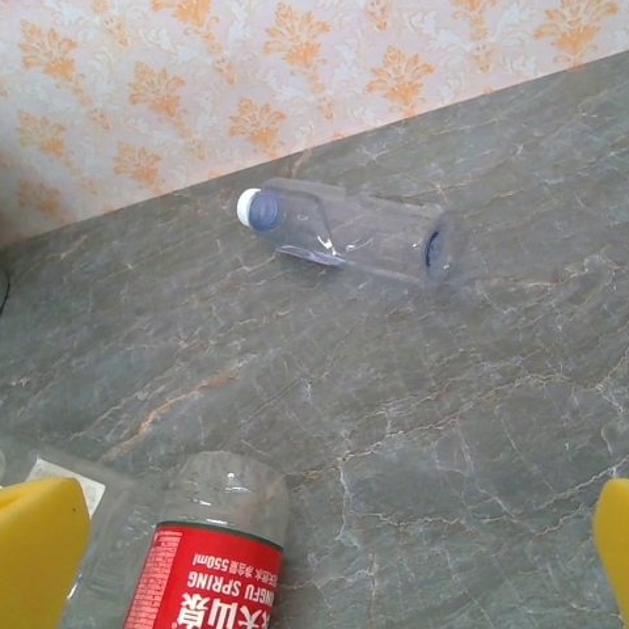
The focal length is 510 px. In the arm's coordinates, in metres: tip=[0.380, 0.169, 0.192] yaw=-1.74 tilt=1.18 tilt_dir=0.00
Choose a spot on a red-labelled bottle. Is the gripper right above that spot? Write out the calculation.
Red-labelled bottle: pixel (212, 562)
Where the gripper would land: below the image
Gap right in the image ≈ -0.110 m
Gap up in the image ≈ 0.026 m
Image right, in the arm's axes = (cos(yaw), sin(yaw)) = (cos(-1.74), sin(-1.74)) = (-0.168, -0.986)
Image up, in the arm's axes = (-sin(yaw), cos(yaw)) = (0.986, -0.168)
Move = gap right * image right + gap up * image up = -0.110 * (-0.168, -0.986) + 0.026 * (0.986, -0.168) = (0.044, 0.104) m
New position = tip + move = (0.380, 0.169) + (0.044, 0.104) = (0.424, 0.273) m
Length of the move = sqrt(0.044^2 + 0.104^2) = 0.113 m
Lined up (within 0.02 m)? 0.113 >= 0.02, so no
